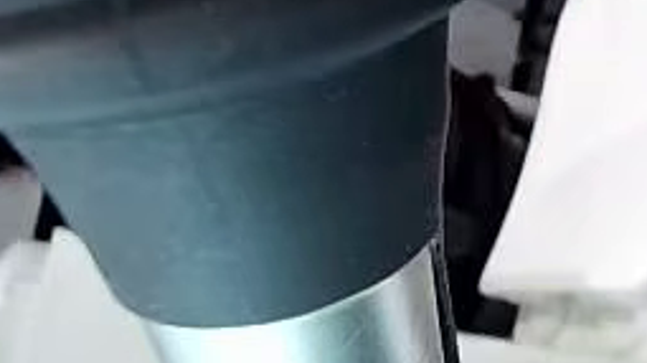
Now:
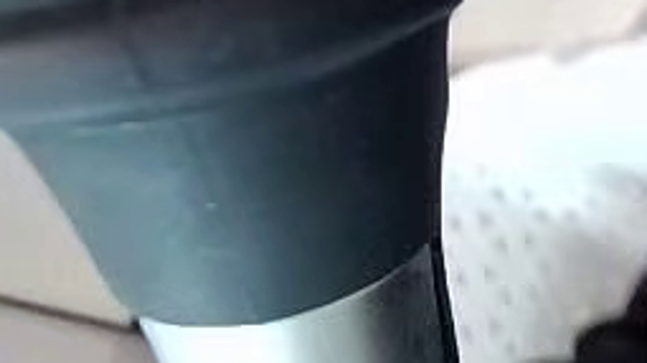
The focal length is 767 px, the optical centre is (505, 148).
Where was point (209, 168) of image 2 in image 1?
on the gripper
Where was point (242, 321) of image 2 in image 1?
on the gripper
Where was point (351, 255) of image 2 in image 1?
on the gripper
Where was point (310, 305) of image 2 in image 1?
on the gripper
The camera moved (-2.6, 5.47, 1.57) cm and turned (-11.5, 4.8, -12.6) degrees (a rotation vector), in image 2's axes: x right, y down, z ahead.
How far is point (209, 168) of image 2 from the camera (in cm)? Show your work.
Match in image 1: it moves with the camera, so can't triangulate
Estimated depth ≈ 5.5 cm
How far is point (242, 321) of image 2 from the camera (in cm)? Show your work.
Match in image 1: it moves with the camera, so can't triangulate
Estimated depth ≈ 6.2 cm
